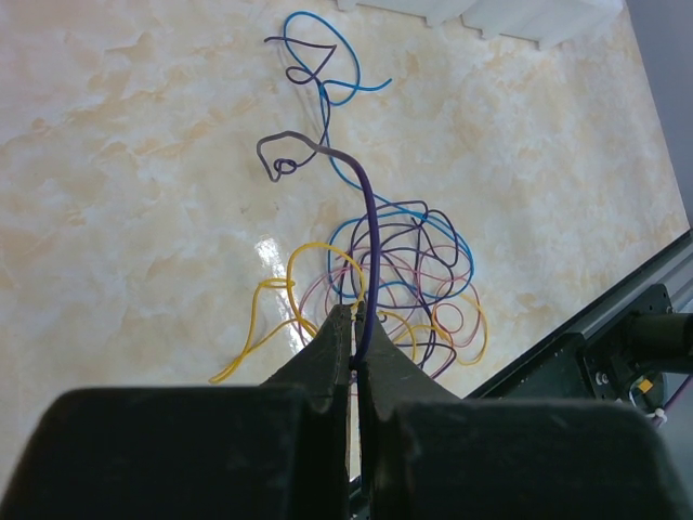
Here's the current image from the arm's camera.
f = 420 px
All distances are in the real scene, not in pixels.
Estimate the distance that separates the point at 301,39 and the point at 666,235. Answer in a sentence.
The straight-line distance between the point at 301,39 and the point at 666,235 is 0.539 metres.
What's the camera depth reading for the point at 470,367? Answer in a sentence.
The camera depth at the point at 470,367 is 0.355 metres.
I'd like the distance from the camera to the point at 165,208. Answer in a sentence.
The point at 165,208 is at a depth of 0.246 metres.
